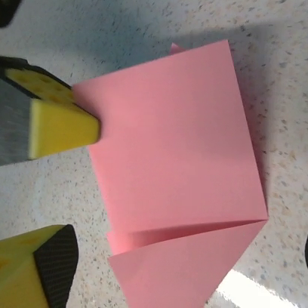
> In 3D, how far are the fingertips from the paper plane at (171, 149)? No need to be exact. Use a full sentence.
Measured at the fingertips, my distance to the paper plane at (171, 149) is 0.08 metres.
